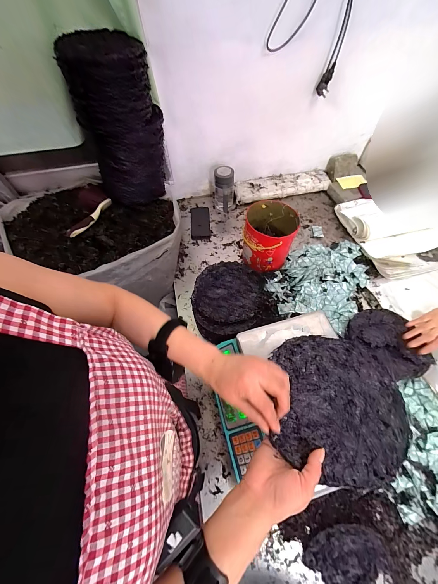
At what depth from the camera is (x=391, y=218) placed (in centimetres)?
88.0

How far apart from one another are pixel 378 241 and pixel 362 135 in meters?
0.45

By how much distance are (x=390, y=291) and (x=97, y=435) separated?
0.90m

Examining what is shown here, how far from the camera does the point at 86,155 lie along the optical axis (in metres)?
0.87

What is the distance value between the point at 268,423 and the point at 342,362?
0.528 feet

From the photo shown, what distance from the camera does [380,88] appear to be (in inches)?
33.82

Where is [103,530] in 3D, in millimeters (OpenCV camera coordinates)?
(-84, 174, 175)

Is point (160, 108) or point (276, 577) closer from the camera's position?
point (276, 577)

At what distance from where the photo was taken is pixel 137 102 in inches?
24.67

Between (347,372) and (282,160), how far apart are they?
921mm

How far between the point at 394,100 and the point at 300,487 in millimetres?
1265

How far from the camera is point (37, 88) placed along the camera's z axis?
645 mm

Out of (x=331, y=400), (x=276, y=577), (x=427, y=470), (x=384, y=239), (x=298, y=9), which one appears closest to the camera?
(x=331, y=400)

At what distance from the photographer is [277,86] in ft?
2.52

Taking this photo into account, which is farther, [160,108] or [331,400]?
[160,108]

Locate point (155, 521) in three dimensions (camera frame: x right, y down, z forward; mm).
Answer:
(-55, 199, 207)

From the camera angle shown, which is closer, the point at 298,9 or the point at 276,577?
the point at 276,577

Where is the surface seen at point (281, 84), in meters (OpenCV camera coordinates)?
(0.199, -0.663, 0.765)

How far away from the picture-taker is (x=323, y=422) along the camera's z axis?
13.58 inches

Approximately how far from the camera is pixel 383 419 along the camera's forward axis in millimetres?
350

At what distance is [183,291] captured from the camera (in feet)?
2.69

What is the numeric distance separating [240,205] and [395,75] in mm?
681

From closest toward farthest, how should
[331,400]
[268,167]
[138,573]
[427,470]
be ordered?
[138,573] → [331,400] → [427,470] → [268,167]
